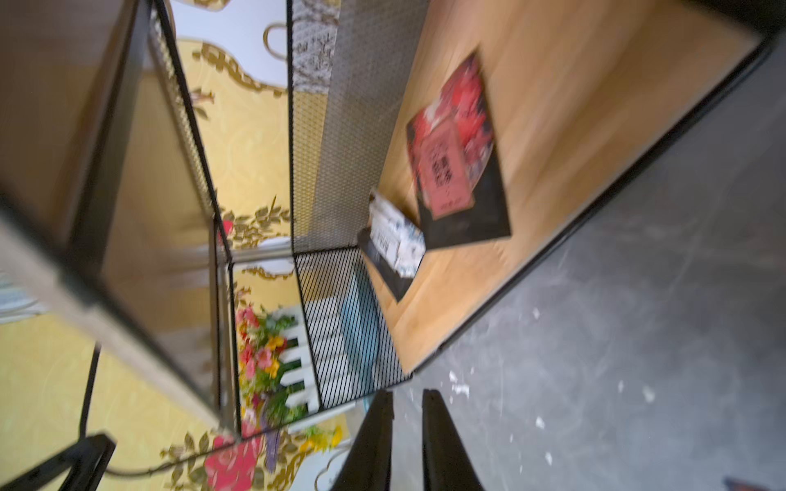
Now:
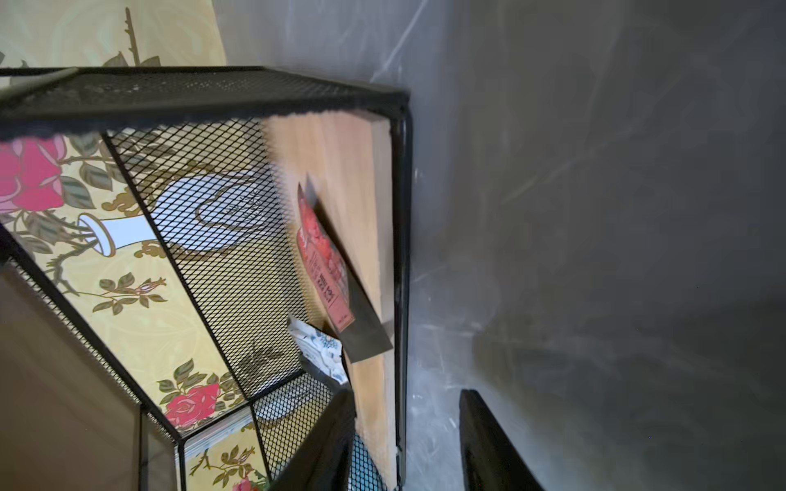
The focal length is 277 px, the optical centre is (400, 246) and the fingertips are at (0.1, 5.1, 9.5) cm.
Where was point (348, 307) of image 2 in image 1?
[470, 191]
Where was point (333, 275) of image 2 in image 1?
[466, 156]
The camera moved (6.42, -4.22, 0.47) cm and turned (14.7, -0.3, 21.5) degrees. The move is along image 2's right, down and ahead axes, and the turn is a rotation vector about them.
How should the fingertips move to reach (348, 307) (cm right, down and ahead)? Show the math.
Match in image 1: (470, 191)
Lens distortion: small
With the camera's turn undone = (470, 191) rotated by (-14.7, 0.3, -21.5) degrees = (458, 240)
Parallax in x = 458 - 348 = 110 px
Pixels from centre = 458 - 400 = 58 px
Depth = (focal length * move right - pixels from centre * move ahead) / parallax = (277 * 6.42 - 58 * 0.47) / 110 = (1778.34 - 27.26) / 110 = 1751.08 / 110 = 15.9 cm
Right of the camera ~ -3.0 cm
Down from the camera ~ 3.2 cm
From the fingertips = (right, down, depth) - fingertips = (-3.0, 3.2, 15.9) - (0.1, 5.1, 9.5) = (-3.1, -1.9, 6.4) cm
Would the fingertips close on that exact spot? no
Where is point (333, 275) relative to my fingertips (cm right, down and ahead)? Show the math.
Match in image 1: (466, 156)
Lens distortion: small
With the camera's turn undone = (466, 156) rotated by (-14.7, 0.3, -21.5) degrees = (441, 212)
Parallax in x = 441 - 333 = 108 px
Pixels from centre = 441 - 400 = 41 px
Depth = (focal length * move right - pixels from centre * move ahead) / parallax = (277 * 6.42 - 41 * 0.47) / 108 = (1778.34 - 19.27) / 108 = 1759.07 / 108 = 16.3 cm
Right of the camera = (x - centre x) * depth / focal length = (333 - 400) * 16.3 / 277 = -3.9 cm
Down from the camera = (y - centre y) * depth / focal length = (275 - 246) * 16.3 / 277 = 1.7 cm
From the fingertips = (right, down, depth) - fingertips = (-3.9, 1.7, 16.3) - (0.1, 5.1, 9.5) = (-4.0, -3.4, 6.8) cm
Would the fingertips close on that exact spot? no
